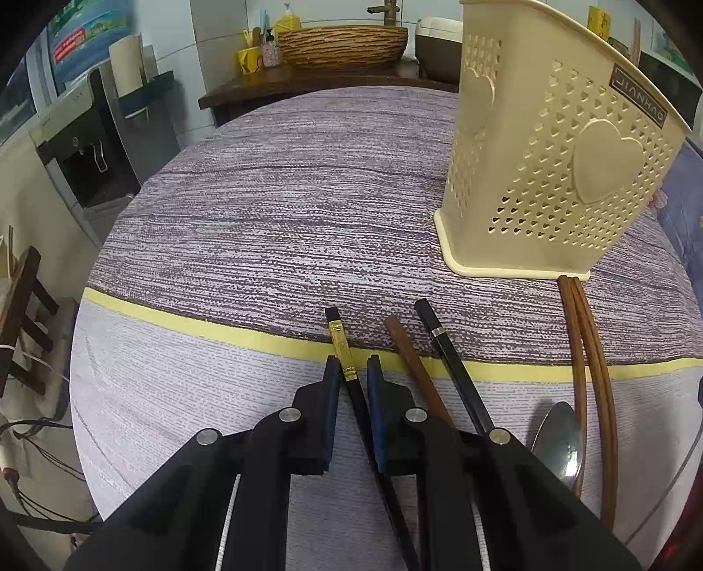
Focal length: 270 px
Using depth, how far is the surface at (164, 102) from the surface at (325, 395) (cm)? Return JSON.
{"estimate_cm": 96.6}
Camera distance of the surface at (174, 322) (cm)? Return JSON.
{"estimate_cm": 14.2}
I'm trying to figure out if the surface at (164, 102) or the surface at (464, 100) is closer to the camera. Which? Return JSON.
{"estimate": "surface at (464, 100)"}
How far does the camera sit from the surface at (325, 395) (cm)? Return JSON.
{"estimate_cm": 8.9}
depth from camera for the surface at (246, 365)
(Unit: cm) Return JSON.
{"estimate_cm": 12.8}
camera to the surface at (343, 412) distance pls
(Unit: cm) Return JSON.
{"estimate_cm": 11.5}
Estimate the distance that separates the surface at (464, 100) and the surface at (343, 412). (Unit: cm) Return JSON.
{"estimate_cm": 16.8}
